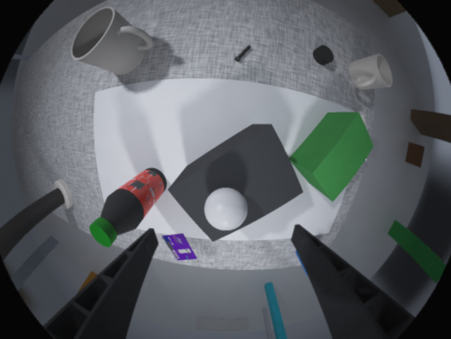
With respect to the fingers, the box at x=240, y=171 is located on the right.
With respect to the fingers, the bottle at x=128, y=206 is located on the left.
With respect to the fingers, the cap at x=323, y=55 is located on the right.
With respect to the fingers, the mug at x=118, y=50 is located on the left.
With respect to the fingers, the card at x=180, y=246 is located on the left.
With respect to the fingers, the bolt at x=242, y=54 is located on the right.
